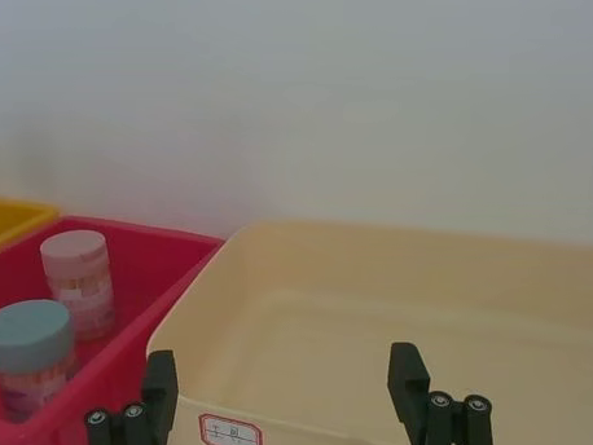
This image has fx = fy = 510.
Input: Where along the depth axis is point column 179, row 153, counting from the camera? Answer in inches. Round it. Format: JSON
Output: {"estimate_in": 18}
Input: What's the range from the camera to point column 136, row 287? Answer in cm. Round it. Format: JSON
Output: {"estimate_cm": 46}
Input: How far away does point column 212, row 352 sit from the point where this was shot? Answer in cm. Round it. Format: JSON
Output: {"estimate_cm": 37}
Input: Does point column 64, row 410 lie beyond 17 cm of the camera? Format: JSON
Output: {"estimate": true}
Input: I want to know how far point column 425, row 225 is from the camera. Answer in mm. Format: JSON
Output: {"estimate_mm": 434}
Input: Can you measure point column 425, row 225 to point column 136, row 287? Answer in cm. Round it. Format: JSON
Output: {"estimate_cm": 26}
